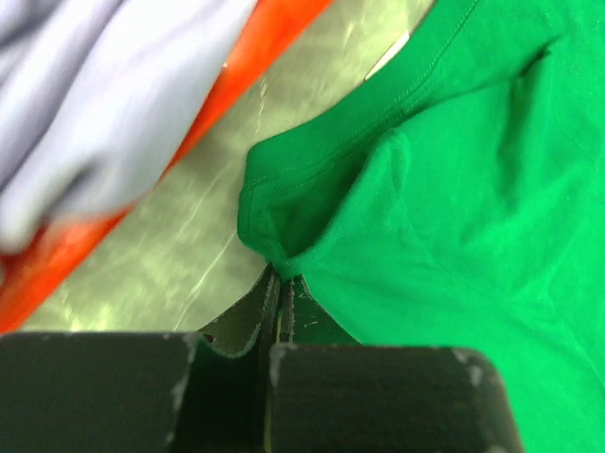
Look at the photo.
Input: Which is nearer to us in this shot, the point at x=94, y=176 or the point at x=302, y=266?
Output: point at x=94, y=176
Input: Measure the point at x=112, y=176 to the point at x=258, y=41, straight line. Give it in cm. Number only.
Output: 4.9
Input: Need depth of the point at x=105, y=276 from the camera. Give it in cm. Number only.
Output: 17.5
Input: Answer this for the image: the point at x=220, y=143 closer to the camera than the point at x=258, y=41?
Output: no
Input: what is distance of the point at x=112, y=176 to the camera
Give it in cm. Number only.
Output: 7.7
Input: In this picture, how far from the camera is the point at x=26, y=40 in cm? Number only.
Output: 7.9
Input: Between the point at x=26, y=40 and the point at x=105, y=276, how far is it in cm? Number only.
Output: 12.1
